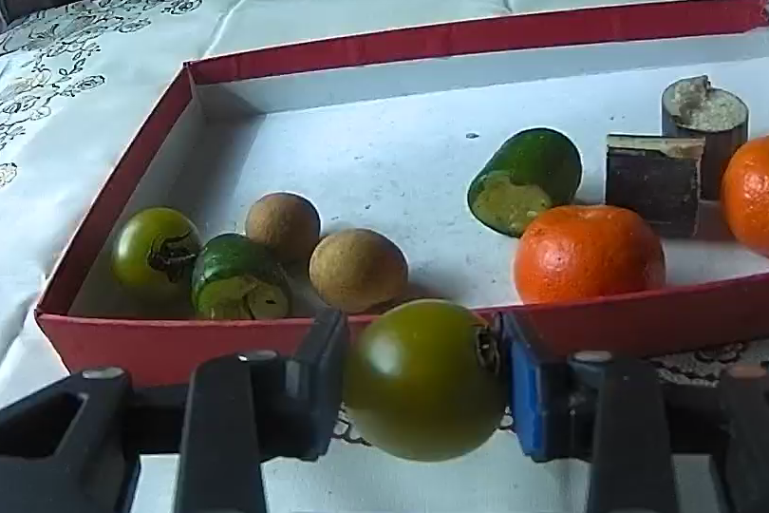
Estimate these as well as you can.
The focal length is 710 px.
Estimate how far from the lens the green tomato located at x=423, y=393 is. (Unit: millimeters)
~122 millimeters.
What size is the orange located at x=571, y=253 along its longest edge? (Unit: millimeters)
~41 millimeters.
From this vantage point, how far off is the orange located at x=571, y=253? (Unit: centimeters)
~18.4 centimeters.
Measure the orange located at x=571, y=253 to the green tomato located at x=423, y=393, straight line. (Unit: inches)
~3.0 inches.
